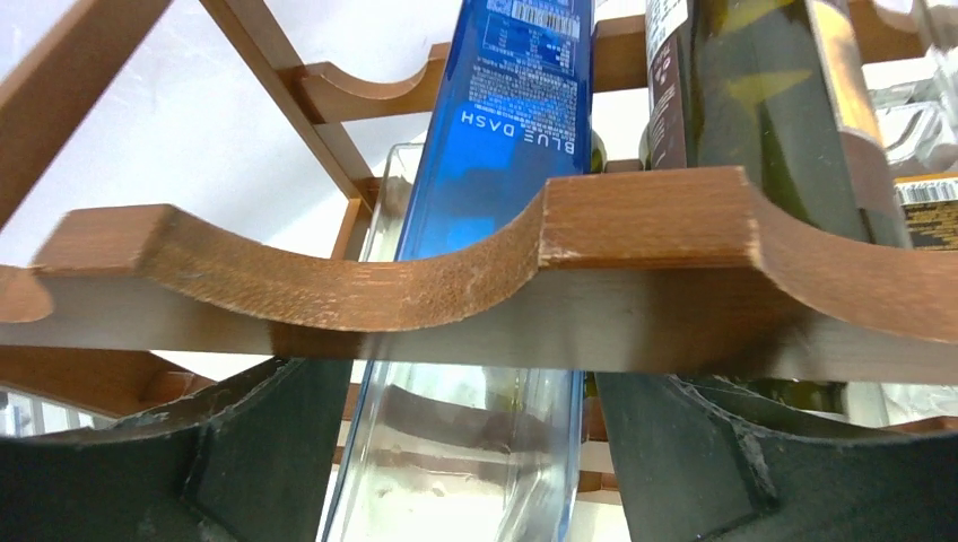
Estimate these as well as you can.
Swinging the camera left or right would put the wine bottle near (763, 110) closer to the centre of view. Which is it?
right
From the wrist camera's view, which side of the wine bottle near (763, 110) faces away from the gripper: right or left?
right
